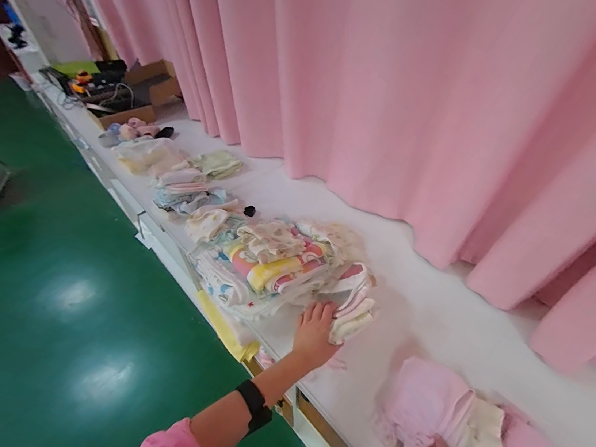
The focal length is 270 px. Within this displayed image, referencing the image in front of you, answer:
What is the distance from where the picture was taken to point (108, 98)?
1.442m

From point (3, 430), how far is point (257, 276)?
177.7 cm

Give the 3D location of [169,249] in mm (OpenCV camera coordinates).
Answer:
(-909, 185, 1918)

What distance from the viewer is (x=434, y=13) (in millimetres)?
570

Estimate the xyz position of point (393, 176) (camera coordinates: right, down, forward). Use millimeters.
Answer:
(300, -147, 849)

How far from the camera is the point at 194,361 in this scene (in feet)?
5.469

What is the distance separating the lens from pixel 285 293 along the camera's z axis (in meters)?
0.612

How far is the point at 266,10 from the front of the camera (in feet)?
2.908

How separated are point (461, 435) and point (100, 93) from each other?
1.901 m

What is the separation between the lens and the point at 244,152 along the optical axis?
3.984 ft

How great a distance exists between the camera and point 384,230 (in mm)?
904

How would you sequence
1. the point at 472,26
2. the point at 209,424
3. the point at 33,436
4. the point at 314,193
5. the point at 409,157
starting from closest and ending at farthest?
the point at 209,424 < the point at 472,26 < the point at 409,157 < the point at 314,193 < the point at 33,436

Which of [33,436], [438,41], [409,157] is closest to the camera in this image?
[438,41]

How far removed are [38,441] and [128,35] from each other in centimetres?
210.9

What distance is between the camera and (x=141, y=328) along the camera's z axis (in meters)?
1.751

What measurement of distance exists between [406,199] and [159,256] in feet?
5.726

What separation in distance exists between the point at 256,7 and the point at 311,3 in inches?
12.03

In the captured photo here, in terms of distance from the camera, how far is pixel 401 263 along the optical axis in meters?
0.779

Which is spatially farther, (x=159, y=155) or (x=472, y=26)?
(x=159, y=155)

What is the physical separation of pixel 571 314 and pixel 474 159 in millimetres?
366

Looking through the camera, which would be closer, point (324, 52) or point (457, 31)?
point (457, 31)

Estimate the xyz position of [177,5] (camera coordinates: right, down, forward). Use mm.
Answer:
(-401, -727, 903)

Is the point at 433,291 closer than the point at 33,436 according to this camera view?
Yes
